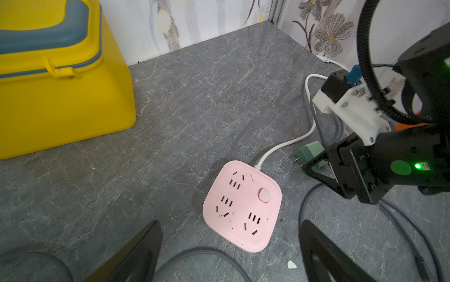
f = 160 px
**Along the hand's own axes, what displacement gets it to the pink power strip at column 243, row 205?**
2.0cm right / 8.4cm down / 9.1cm forward

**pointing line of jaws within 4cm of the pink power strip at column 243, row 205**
no

